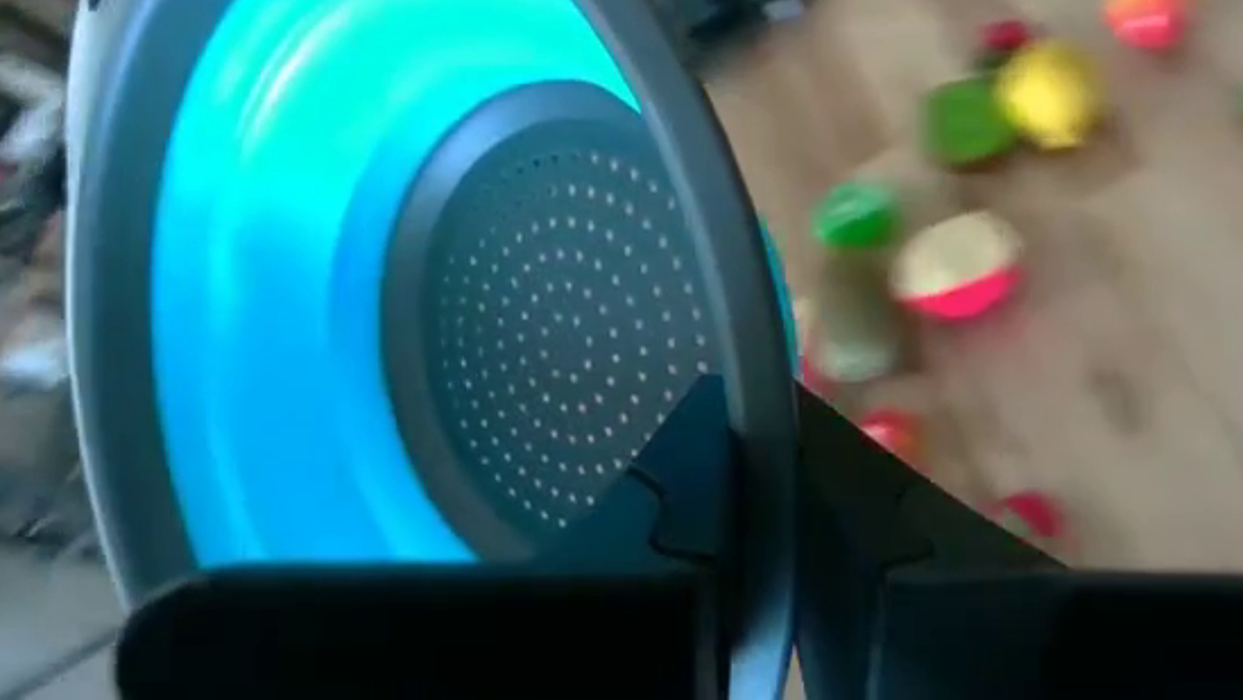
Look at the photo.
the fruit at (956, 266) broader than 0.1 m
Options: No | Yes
No
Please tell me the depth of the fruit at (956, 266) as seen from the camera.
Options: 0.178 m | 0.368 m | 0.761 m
0.368 m
